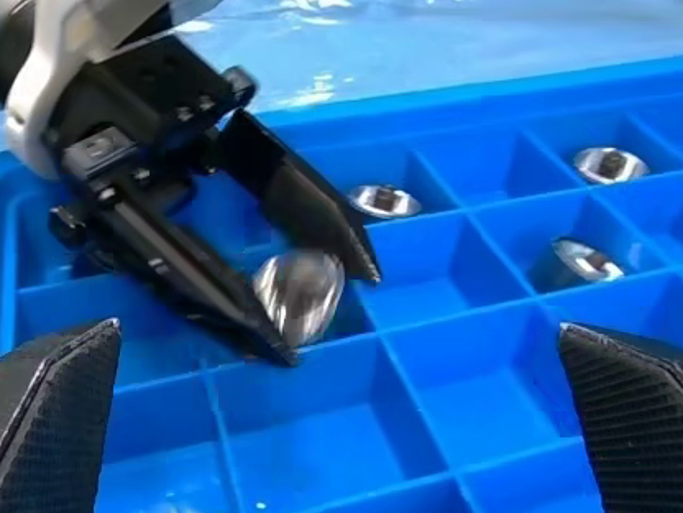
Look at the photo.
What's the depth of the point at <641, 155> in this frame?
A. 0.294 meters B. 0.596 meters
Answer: A
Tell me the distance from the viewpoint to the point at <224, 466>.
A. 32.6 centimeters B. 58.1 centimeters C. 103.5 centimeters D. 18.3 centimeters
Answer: D
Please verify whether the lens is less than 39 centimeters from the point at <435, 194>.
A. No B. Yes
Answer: B
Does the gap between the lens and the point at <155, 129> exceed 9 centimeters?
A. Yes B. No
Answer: A
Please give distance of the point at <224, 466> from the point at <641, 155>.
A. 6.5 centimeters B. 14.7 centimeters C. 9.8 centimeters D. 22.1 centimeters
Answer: D
